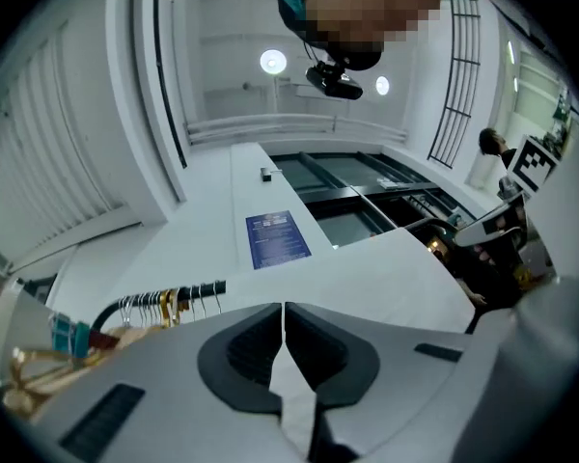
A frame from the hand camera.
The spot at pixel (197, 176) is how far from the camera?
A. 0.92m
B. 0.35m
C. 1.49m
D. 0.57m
C
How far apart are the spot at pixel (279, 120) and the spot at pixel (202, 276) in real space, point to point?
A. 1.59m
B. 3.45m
B
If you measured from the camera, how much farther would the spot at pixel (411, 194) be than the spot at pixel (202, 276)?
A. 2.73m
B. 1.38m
B
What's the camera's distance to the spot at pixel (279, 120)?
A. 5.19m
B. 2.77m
B
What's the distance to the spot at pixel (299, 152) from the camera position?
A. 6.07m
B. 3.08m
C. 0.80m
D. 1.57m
B
